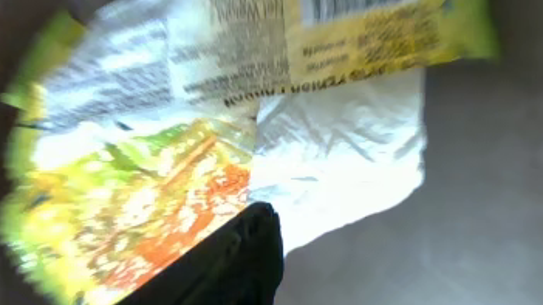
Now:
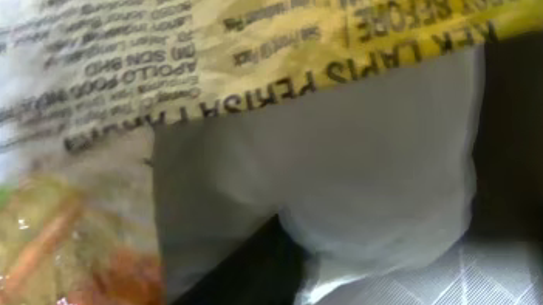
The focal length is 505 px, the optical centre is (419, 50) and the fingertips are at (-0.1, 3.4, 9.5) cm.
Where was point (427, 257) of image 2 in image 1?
[401, 198]
